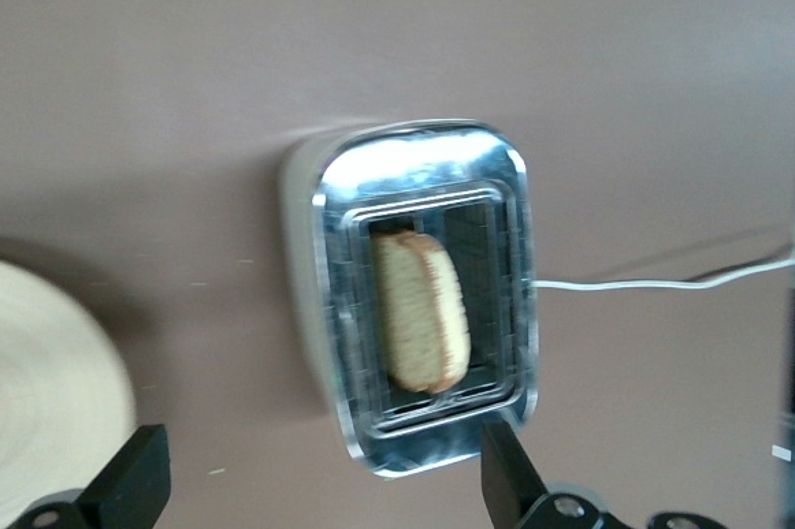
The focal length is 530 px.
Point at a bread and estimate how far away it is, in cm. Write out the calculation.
Position in the image: (422, 313)
Opposite edges: (413, 231), (431, 391)
Apparent size = sqrt((431 - 413)^2 + (391 - 231)^2) = 161 px
True size: about 10.5 cm
Distance = focal length * true size / apparent size = 530 * 10.5 / 161 = 34.6 cm
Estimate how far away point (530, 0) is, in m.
0.529
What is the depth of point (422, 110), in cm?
52.0
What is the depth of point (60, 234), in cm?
45.6
